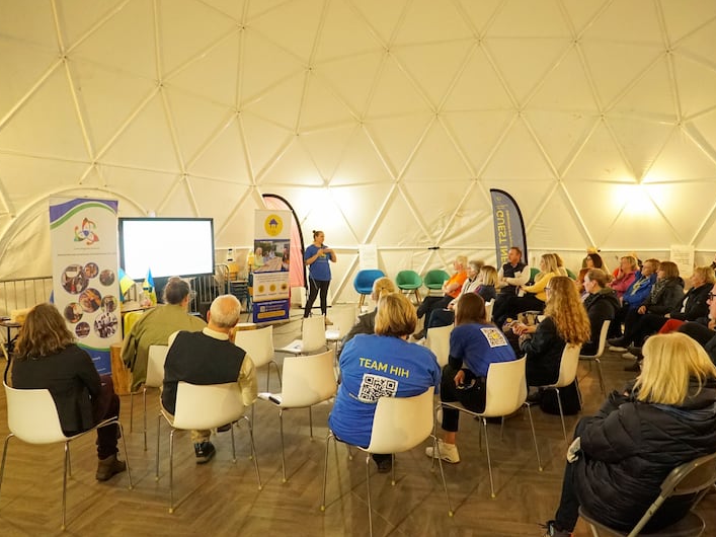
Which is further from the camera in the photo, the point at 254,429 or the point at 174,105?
the point at 174,105

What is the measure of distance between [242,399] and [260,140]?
347 inches

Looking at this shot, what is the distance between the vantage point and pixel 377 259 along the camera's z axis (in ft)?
40.1

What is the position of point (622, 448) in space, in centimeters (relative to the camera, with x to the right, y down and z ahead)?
(124, 84, 216)

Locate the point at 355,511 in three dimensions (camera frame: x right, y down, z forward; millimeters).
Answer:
(-12, 1650, 3199)

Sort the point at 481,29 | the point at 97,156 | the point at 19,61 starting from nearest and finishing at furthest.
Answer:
the point at 19,61 < the point at 97,156 < the point at 481,29

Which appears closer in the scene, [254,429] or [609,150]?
[254,429]

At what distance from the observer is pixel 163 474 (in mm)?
3717

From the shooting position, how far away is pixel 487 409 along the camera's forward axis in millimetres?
3525

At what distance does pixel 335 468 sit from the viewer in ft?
12.4

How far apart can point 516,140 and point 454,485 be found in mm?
9287

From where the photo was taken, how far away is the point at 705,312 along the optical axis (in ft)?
18.8

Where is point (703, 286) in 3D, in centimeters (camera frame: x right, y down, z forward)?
(445, 23, 591)

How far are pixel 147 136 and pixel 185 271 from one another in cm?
264

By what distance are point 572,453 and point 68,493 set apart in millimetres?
3444

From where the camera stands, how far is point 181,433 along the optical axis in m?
4.50

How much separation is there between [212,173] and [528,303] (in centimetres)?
732

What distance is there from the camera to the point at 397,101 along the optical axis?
37.0ft

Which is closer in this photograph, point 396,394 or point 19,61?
point 396,394

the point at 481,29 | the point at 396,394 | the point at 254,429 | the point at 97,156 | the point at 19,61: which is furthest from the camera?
the point at 481,29

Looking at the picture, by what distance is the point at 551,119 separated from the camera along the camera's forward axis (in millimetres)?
10598

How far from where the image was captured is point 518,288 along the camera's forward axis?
25.8 ft

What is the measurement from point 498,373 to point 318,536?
165 centimetres
